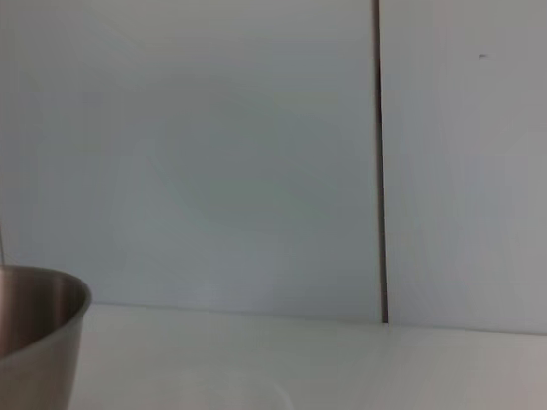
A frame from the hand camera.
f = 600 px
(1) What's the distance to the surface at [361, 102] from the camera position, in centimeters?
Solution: 47.4 cm
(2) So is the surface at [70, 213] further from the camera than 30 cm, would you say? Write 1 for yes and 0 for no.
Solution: 1
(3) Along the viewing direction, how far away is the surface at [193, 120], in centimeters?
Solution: 53.0 cm
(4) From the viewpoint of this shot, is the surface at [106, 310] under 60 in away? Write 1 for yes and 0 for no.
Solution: 1
